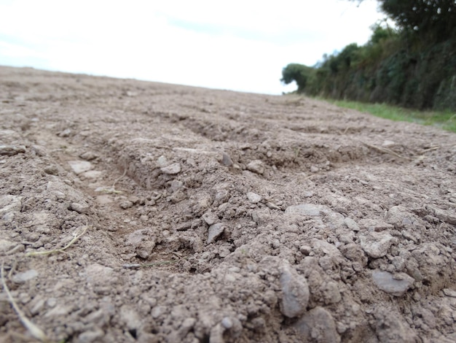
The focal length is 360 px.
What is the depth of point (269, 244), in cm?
34.9
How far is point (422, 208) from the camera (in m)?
0.41
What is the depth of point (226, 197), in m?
0.44
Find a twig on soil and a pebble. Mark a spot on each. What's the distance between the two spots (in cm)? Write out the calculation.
Twig on soil: at (60, 249), depth ~ 33.0 cm
Pebble: at (293, 292), depth ~ 30.0 cm
Gap across the image ~ 21.0 cm
Depth gap = 33.0 - 30.0 = 3.0 cm
Total distance = sqrt(gap across the image**2 + depth gap**2) = sqrt(21.0**2 + 3.0**2) = 21.2 cm
